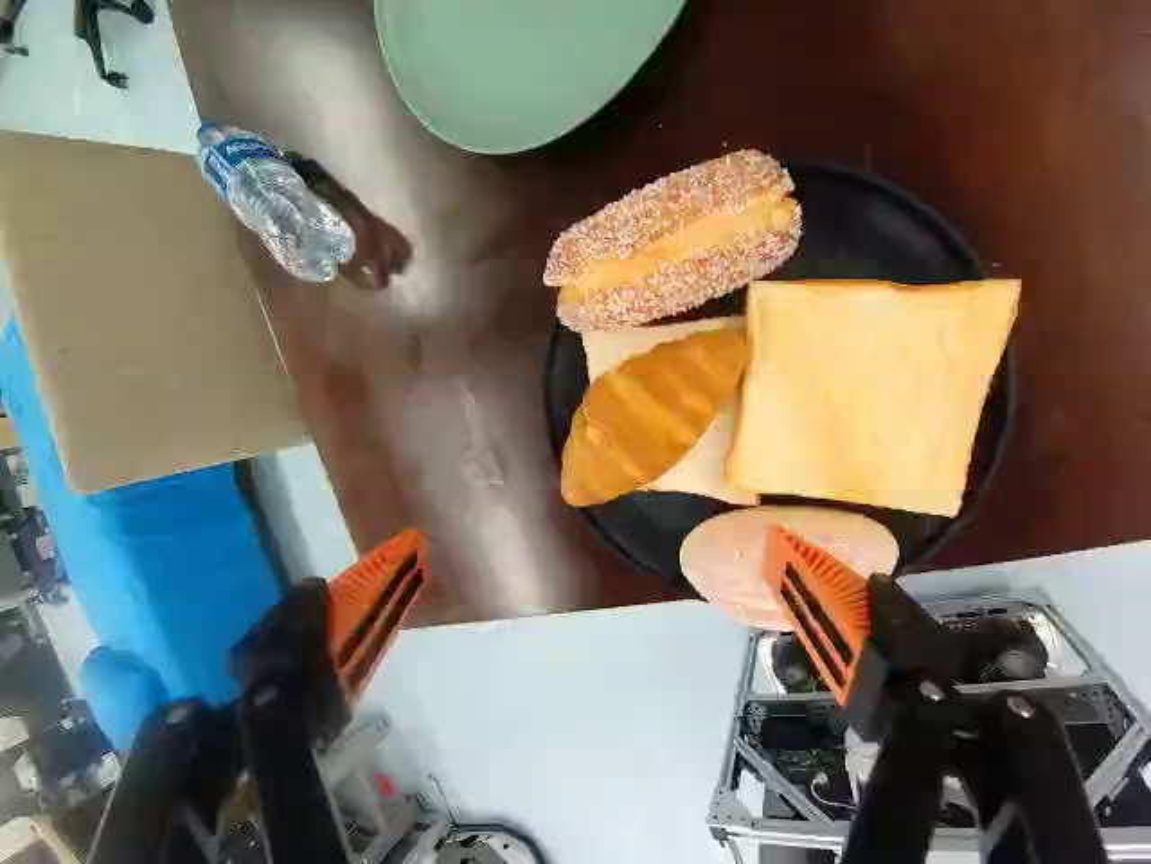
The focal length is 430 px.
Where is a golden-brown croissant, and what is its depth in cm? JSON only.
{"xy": [659, 413], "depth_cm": 22.3}
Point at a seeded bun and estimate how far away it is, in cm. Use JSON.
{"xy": [677, 243], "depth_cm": 19.9}
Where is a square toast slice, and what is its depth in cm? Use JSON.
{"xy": [874, 391], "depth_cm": 19.9}
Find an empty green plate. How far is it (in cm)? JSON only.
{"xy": [520, 71], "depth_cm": 27.5}
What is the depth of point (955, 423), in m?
0.19
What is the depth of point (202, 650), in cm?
153.1
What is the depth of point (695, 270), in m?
0.20
